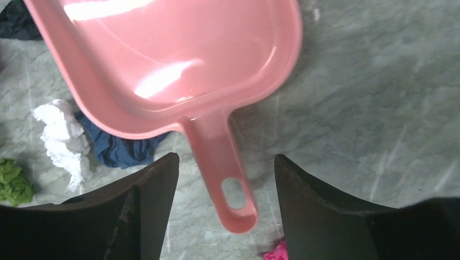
Question: The gripper tips — how far from the pink dustpan?
Answer: Approx. 7.5 centimeters.

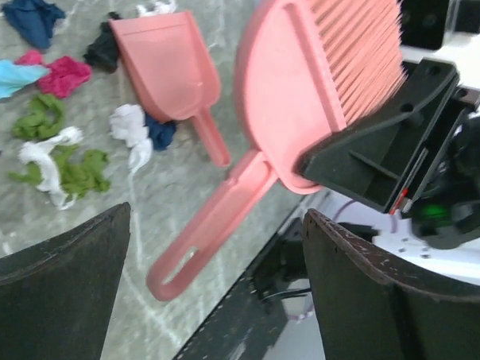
Question: The gripper tips — how far from the pink brush at (320, 73)?
Answer: Approx. 8.0 centimeters.

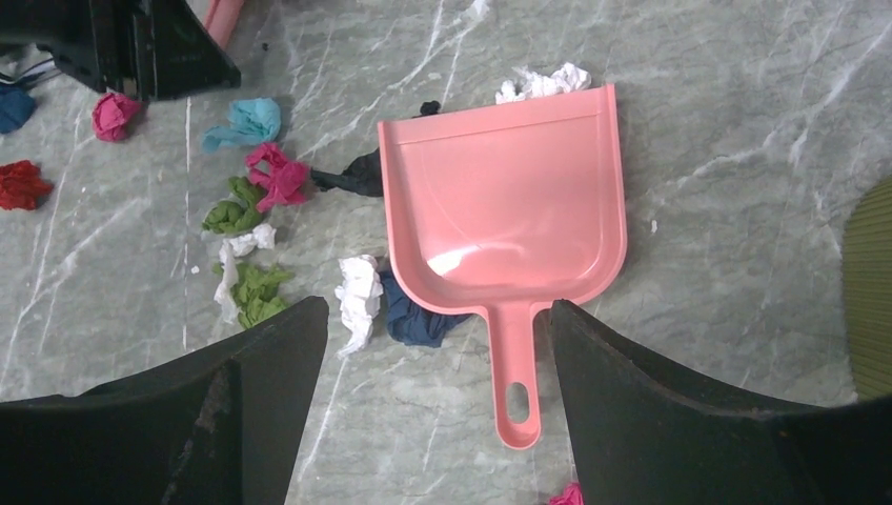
Question: The gripper tips — how far from the pink dustpan at (503, 173)?
Answer: Approx. 15.9 centimeters.

